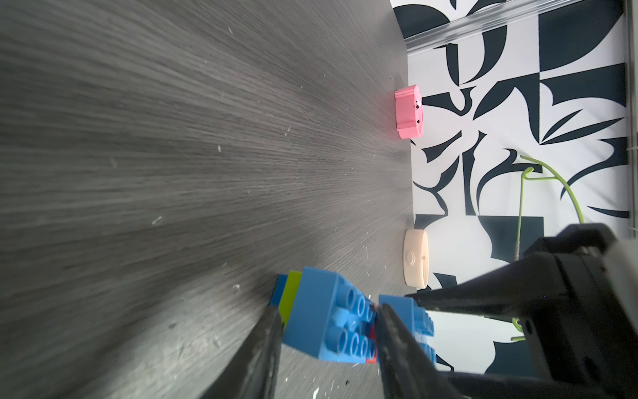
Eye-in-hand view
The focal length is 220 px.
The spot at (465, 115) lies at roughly 0.617 meters from the camera.
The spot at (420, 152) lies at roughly 0.674 meters from the camera.
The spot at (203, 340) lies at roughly 0.105 meters from the camera.
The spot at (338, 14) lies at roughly 0.248 meters from the camera.
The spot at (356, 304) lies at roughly 0.092 meters from the camera.
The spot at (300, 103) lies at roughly 0.179 meters from the camera.
